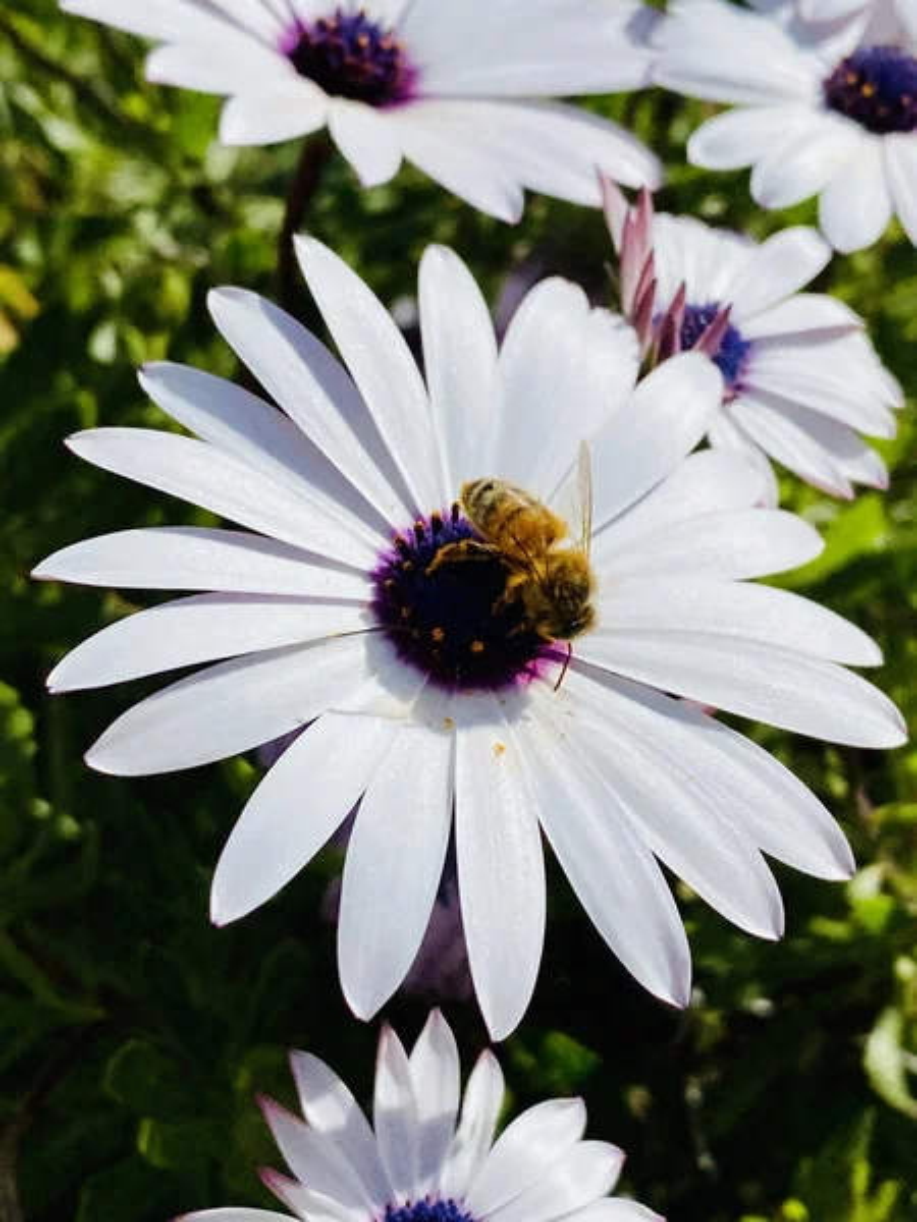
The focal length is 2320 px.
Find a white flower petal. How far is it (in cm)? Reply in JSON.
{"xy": [496, 866], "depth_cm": 15.3}
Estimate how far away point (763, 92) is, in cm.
21.3
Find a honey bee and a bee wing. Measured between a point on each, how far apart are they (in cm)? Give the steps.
Honey bee: pixel (534, 552), depth ≈ 17.1 cm
Bee wing: pixel (585, 497), depth ≈ 17.1 cm
Offset across the image ≈ 0.6 cm
Depth offset = 17.1 − 17.1 = 0.0 cm
Straight-line distance = √(offset across the image² + depth offset²) = √(0.6² + 0.0²) = 0.6 cm
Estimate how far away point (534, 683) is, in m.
0.17
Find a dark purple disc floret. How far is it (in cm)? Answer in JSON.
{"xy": [453, 609], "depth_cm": 17.3}
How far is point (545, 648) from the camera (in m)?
0.17
